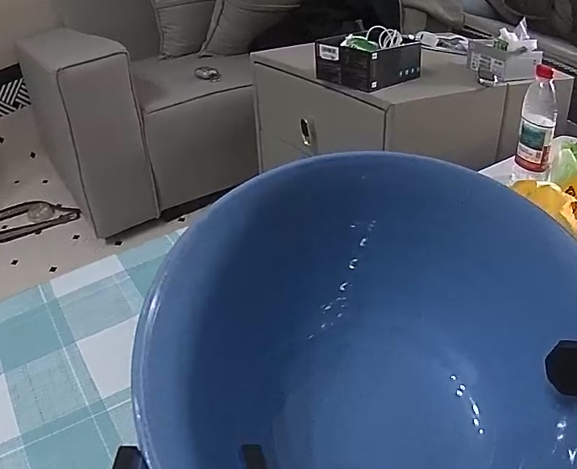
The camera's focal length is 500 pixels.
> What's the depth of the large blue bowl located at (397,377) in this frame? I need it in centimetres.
19.8 cm
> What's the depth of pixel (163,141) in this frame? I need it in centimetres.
125.7 cm
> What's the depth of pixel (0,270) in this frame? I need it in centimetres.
124.3 cm
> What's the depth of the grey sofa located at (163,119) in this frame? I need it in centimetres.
122.5 cm
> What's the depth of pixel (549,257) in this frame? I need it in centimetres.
17.8 cm
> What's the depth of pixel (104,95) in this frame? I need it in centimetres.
110.4 cm
